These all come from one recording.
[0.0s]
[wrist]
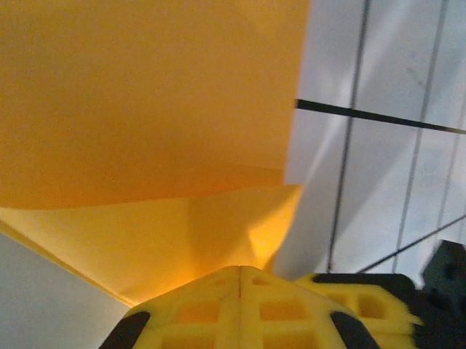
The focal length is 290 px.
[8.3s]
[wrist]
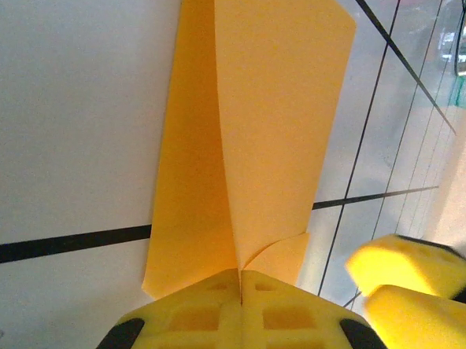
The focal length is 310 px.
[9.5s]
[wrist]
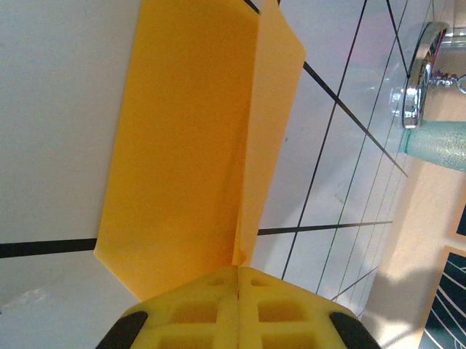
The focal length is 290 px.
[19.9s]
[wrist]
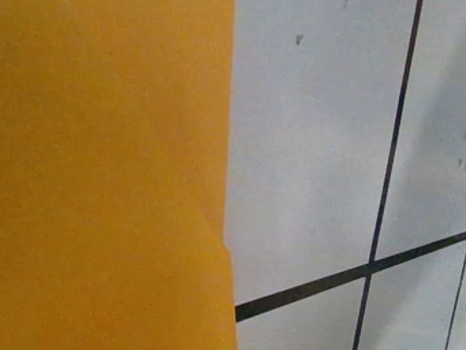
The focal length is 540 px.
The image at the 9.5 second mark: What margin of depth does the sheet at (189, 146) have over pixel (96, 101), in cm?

Looks like 3cm.

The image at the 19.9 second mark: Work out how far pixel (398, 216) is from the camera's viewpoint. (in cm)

17cm from the camera.

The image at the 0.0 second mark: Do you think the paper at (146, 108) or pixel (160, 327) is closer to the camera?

That's pixel (160, 327).

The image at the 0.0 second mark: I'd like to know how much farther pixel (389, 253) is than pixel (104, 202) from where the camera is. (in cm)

Around 14cm deeper.

